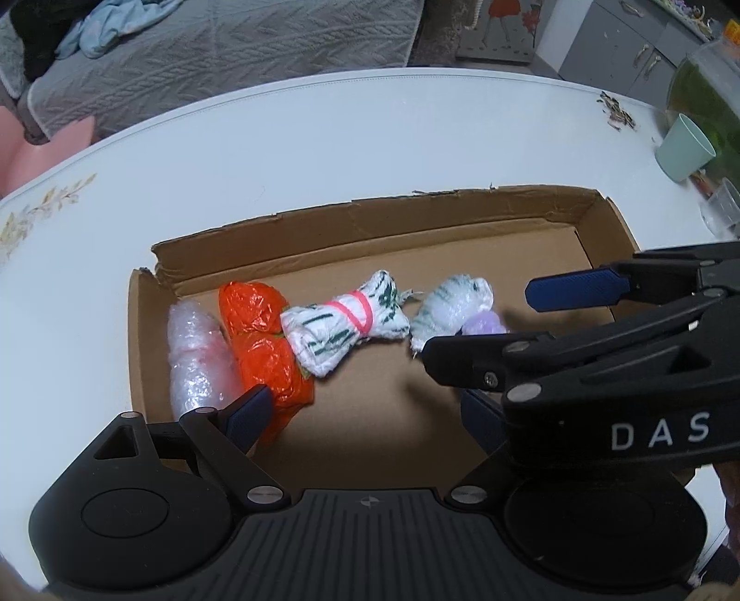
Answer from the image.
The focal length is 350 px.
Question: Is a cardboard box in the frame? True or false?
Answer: true

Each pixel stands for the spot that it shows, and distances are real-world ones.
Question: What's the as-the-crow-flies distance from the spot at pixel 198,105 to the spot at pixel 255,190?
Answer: 15 centimeters

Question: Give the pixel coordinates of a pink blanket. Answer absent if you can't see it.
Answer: absent

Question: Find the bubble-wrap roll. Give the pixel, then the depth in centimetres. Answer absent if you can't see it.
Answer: 196,356, 15 centimeters

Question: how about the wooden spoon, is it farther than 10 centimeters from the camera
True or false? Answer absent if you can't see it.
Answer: absent

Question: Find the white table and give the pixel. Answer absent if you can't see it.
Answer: 323,153

